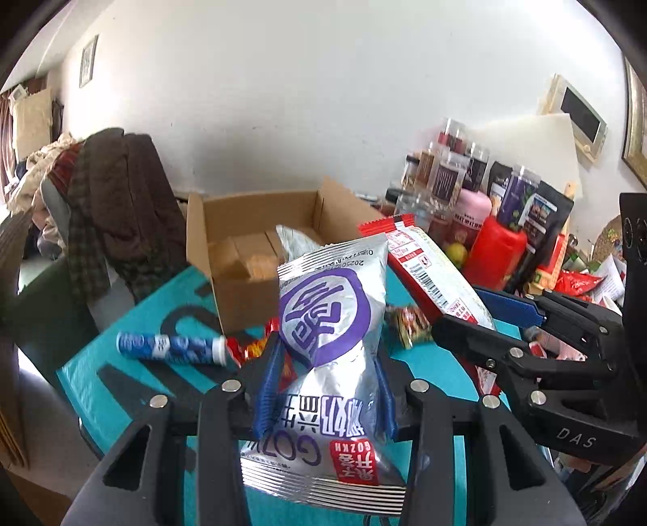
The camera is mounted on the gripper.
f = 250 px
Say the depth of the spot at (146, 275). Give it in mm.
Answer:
About 664 millimeters from the camera.
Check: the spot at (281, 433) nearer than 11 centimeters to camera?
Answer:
yes
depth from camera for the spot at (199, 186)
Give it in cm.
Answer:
Roughly 85.7 centimeters from the viewpoint.
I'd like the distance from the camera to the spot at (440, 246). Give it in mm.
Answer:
It's roughly 517 millimeters from the lens.
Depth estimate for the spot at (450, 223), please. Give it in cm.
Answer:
That's 48.4 centimeters.
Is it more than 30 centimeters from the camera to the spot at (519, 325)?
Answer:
no
